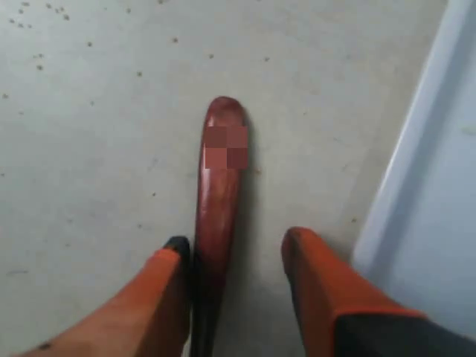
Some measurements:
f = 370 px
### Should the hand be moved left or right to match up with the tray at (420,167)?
Right, no doubt.

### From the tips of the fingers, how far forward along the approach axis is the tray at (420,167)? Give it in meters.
Around 0.010 m to go.

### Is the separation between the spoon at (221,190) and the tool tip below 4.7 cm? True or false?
True

